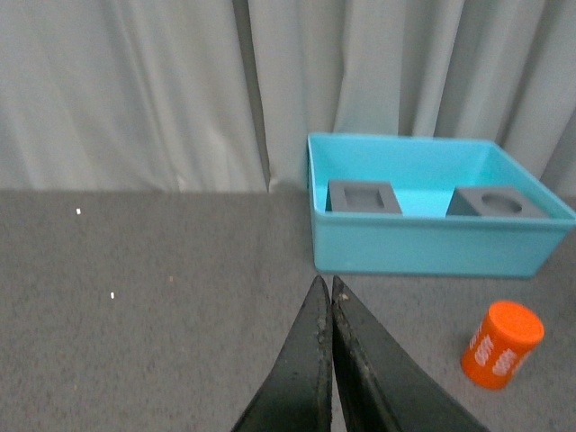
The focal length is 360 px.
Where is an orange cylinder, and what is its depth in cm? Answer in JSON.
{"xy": [510, 330], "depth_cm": 31.3}
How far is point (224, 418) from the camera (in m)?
0.320
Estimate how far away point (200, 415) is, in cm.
32.3
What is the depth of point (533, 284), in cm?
47.4
